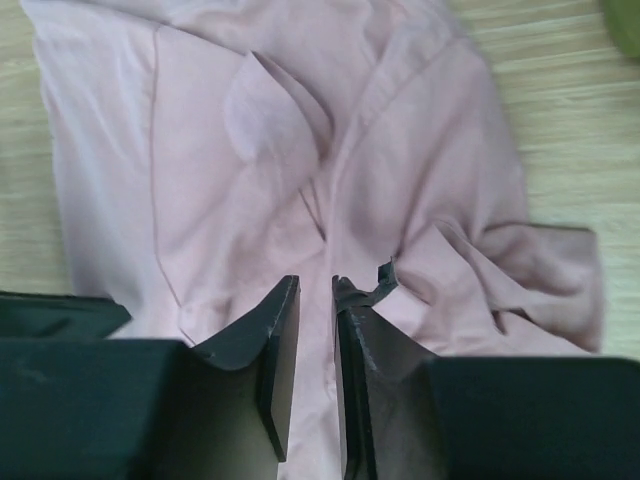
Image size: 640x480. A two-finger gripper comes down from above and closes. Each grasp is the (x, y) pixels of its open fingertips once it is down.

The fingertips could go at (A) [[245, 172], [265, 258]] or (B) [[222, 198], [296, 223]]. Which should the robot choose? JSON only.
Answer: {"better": "B", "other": "finger_hits_object"}

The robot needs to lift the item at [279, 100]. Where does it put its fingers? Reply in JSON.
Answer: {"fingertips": [[217, 204], [296, 228]]}

